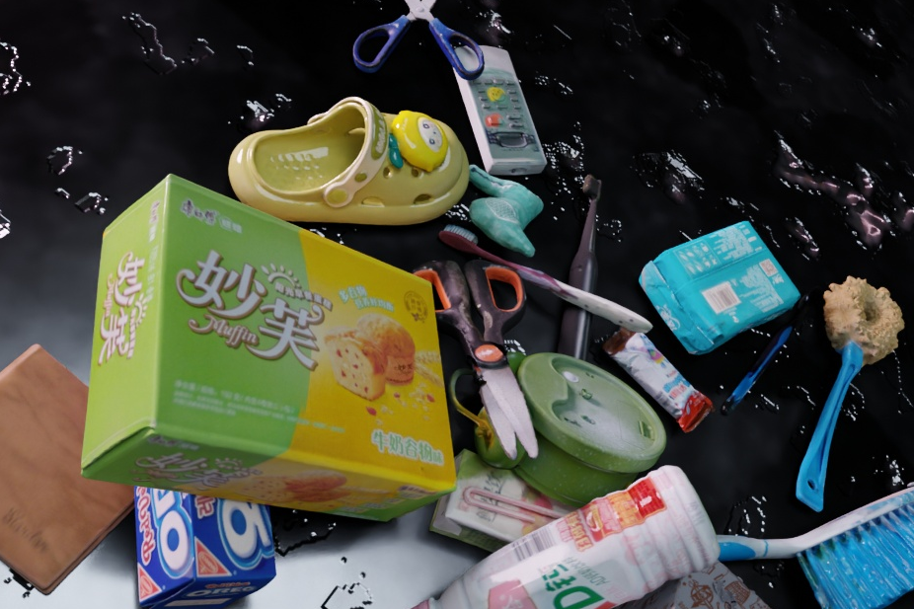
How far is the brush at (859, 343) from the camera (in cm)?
81.8
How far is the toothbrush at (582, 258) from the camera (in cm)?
76.3
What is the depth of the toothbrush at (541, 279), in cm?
72.9
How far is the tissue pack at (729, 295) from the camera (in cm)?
80.5
